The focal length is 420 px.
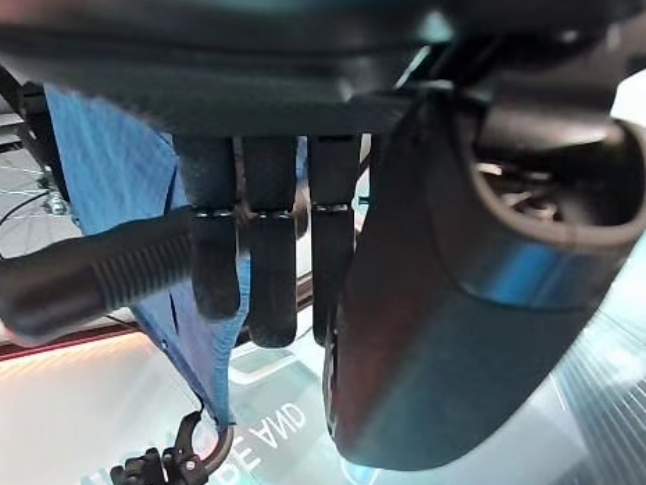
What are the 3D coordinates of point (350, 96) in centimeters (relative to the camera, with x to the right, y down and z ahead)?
(0.4, -2.0, 6.0)

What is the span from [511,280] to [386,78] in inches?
1.16

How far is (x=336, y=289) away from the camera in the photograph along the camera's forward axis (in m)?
0.14

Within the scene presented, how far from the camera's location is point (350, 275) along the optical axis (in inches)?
2.92

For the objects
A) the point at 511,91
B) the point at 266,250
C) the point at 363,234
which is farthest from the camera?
the point at 266,250

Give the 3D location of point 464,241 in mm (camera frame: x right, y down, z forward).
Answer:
(16, 0, 49)

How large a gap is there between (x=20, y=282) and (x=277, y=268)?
0.09 metres

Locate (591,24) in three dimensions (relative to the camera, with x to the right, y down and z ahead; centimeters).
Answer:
(2.9, -2.3, 4.8)

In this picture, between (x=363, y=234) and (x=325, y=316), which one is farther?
(x=325, y=316)

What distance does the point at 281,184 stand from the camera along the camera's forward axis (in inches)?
5.12

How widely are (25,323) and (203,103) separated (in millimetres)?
121

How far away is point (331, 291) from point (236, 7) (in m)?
0.10

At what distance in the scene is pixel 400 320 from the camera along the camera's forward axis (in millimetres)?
59

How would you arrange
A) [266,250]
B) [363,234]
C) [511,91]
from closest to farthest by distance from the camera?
[511,91], [363,234], [266,250]

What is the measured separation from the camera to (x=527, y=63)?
0.05 meters

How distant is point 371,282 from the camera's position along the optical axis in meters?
0.07

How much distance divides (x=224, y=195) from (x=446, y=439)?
90 millimetres

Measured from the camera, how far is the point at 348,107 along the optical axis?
69mm

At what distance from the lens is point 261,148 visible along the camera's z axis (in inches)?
4.70

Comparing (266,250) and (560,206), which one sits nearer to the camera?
(560,206)

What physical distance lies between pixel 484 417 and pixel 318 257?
0.08 metres

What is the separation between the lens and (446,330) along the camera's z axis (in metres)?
0.05

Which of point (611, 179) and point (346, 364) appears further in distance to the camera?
point (346, 364)
